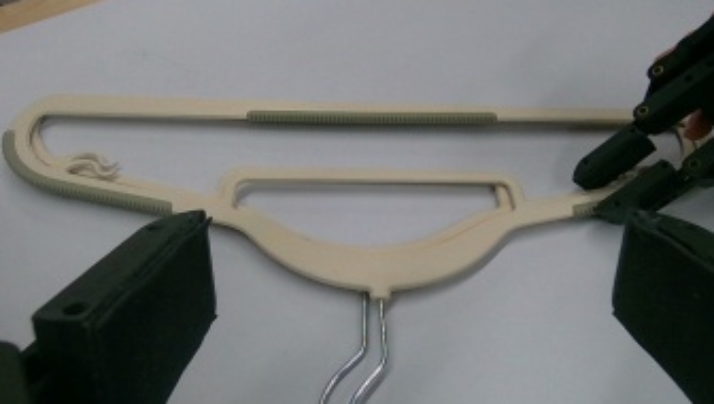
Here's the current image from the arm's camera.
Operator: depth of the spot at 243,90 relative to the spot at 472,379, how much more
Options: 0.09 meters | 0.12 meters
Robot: 0.12 meters
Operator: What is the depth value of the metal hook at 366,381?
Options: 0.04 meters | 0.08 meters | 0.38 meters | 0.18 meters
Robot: 0.18 meters
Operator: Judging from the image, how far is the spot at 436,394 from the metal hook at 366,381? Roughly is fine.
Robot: 0.03 meters
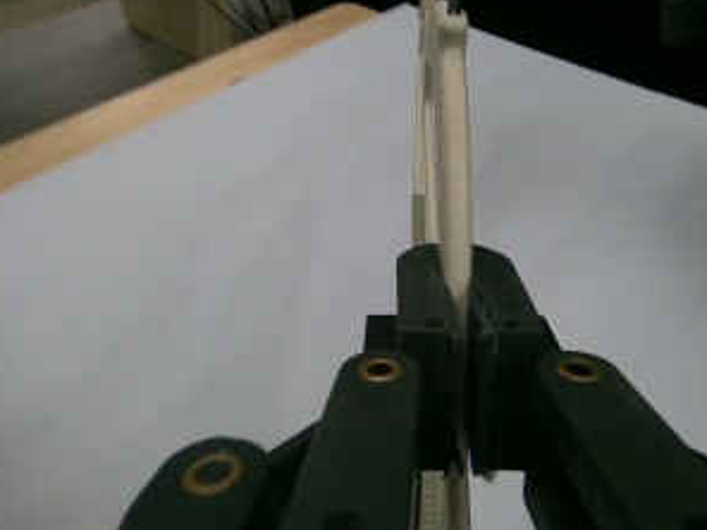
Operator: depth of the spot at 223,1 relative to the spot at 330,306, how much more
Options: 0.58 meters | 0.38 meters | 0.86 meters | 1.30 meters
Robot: 1.30 meters
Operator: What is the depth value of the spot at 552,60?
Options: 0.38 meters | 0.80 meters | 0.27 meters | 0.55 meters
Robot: 0.55 meters
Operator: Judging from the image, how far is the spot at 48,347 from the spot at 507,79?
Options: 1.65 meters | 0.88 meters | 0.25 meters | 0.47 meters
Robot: 0.47 meters
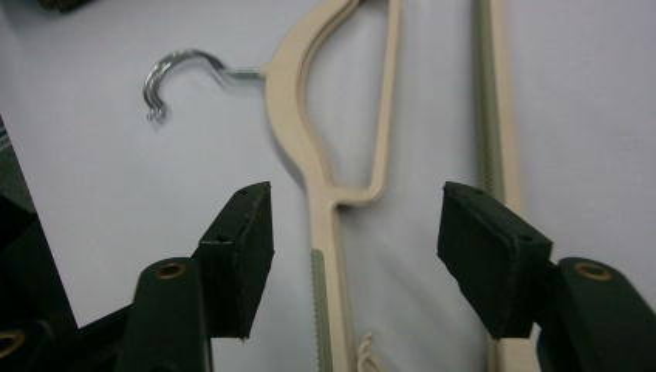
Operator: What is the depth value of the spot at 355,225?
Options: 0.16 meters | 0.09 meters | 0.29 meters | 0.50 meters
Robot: 0.16 meters
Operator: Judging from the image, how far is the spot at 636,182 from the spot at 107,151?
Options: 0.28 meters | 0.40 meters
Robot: 0.28 meters
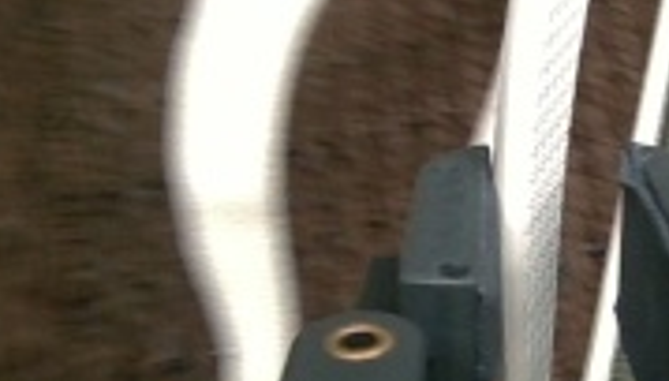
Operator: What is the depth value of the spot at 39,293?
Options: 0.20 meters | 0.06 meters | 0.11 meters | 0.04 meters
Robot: 0.20 meters
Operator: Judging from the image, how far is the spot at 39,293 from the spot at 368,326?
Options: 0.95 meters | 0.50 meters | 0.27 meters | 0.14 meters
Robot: 0.14 meters
